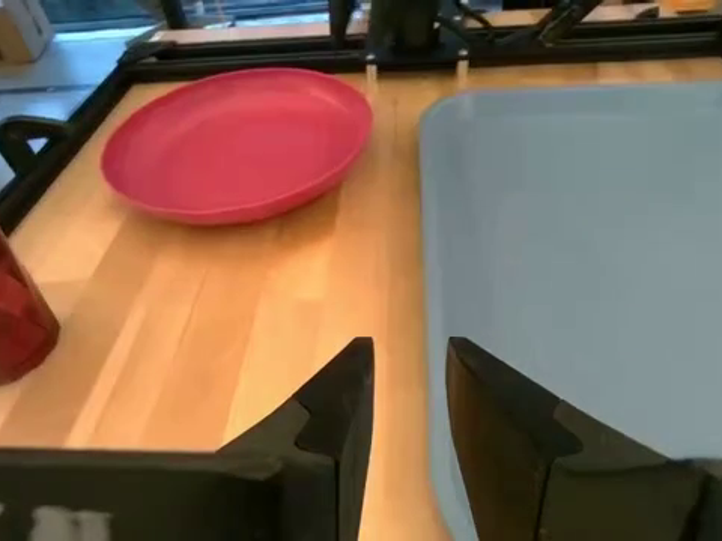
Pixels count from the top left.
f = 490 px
Question: What depth would a depth sensor at the camera report for the point at (570, 426)? (in cm)
Answer: 6.5

Question: Could you work out the distance between the point at (570, 426) and the point at (131, 352)? (in cm)
Answer: 32.4

Question: Does the point at (349, 495) fall at a range of less than 8.9 cm from the camera?
Answer: Yep.

Question: Distance, the point at (453, 290) to the point at (349, 495)? (in cm)
Answer: 28.2

